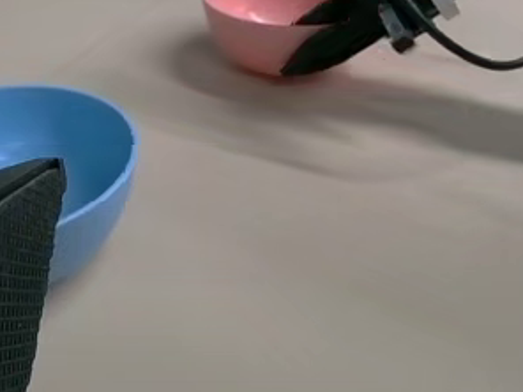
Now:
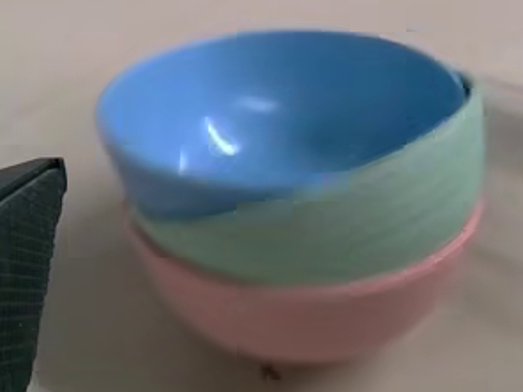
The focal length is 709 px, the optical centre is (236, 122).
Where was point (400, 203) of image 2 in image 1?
moved
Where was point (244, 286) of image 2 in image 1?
moved
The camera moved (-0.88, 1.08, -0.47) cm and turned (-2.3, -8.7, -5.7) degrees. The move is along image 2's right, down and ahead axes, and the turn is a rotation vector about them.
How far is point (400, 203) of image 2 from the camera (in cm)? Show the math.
Same point in image 1: it moved, so can't triangulate
Estimated depth: about 19.8 cm
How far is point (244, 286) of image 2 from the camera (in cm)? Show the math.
Same point in image 1: it moved, so can't triangulate
Estimated depth: about 20.8 cm
